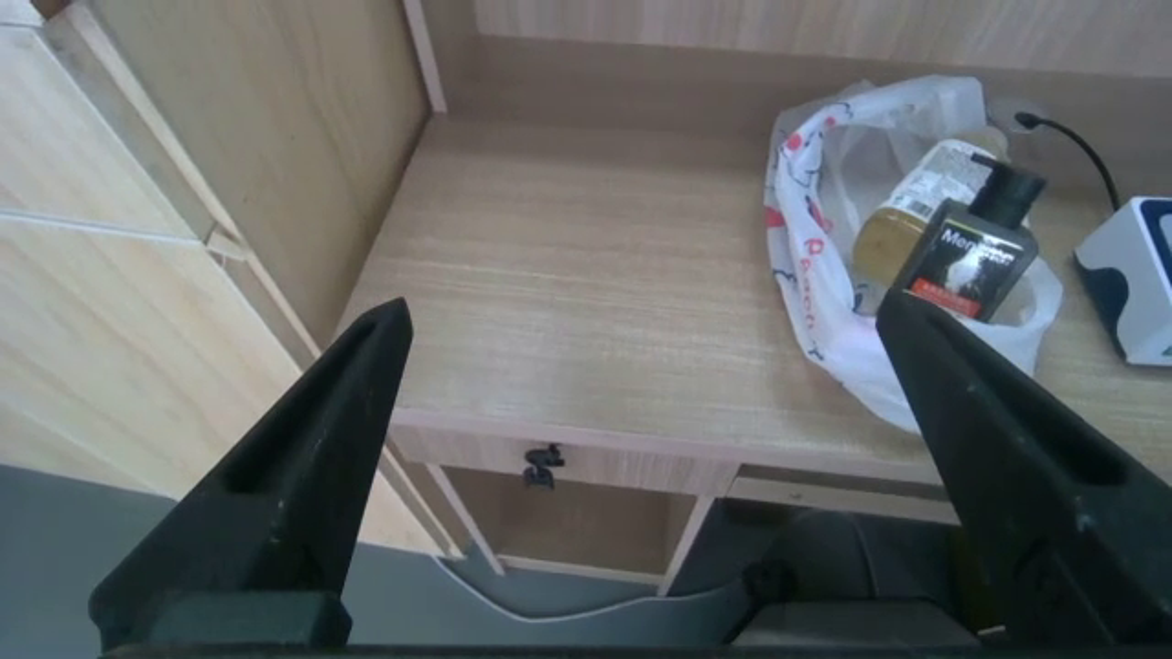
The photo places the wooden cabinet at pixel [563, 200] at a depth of 55cm.
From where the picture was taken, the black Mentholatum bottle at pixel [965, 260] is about 40cm away.
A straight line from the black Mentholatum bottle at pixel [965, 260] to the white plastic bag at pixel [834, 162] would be 20cm long.
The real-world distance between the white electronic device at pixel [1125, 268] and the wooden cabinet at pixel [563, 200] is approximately 44cm.
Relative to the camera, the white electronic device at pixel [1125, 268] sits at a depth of 45cm.
